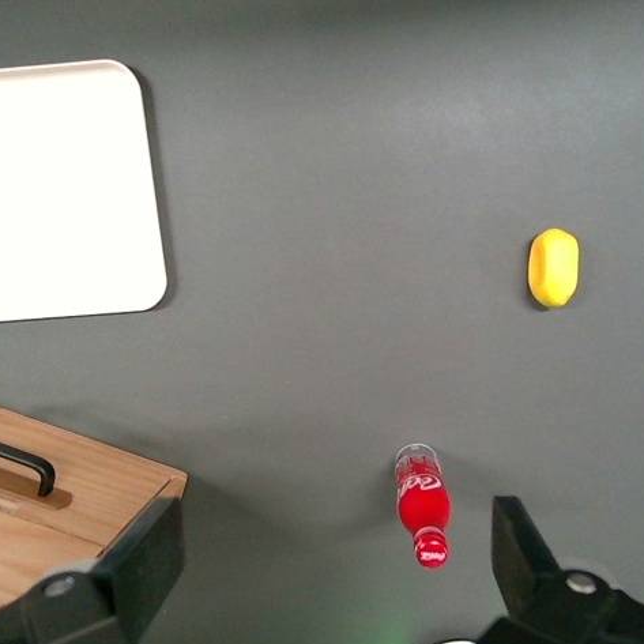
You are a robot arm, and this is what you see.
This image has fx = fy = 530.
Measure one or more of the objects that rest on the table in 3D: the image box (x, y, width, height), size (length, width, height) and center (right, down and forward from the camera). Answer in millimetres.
red soda bottle: [395, 444, 56, 125], [49, 32, 191], [100, 171, 518] mm
yellow lemon: [528, 227, 51, 81], [81, 50, 33], [249, -60, 552] mm

